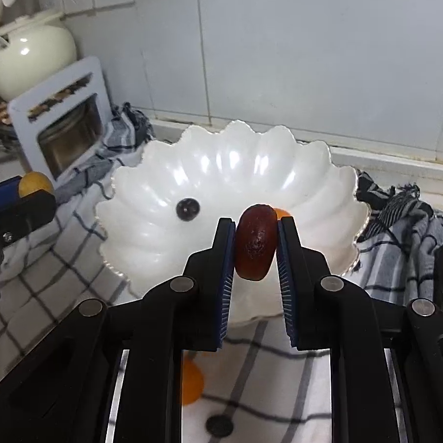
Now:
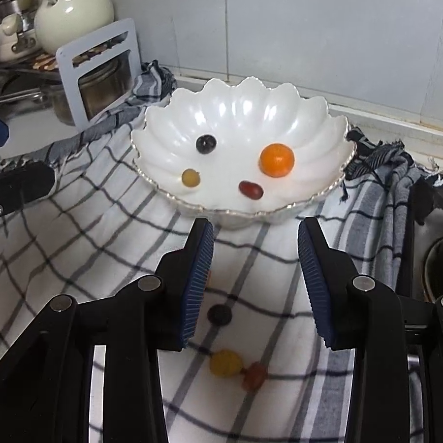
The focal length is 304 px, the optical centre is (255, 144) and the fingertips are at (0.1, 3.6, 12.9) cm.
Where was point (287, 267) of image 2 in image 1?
[293, 361]
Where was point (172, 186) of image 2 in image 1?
[150, 268]
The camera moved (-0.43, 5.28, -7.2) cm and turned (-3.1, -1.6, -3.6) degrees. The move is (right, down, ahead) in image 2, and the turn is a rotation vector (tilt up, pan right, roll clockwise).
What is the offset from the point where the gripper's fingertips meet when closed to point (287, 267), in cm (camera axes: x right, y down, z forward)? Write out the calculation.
Same point in image 1: (293, 361)
Lens distortion: too large to triangulate
Depth: about 29.1 cm
Right of the camera: about 3.3 cm
Down from the camera: about 12.5 cm
Offset = (right, down, depth) - fingertips = (3.3, 12.5, 29.1) - (0.1, 3.6, 12.9) = (3.2, 8.9, 16.2) cm
Between the fingers? no
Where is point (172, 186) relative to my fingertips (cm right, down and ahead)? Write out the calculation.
Same point in image 1: (150, 268)
Lens distortion: too large to triangulate
Depth: about 35.8 cm
Right of the camera: about -10.1 cm
Down from the camera: about 5.2 cm
Offset = (right, down, depth) - fingertips = (-10.1, 5.2, 35.8) - (0.1, 3.6, 12.9) = (-10.2, 1.6, 22.9) cm
Between the fingers? no
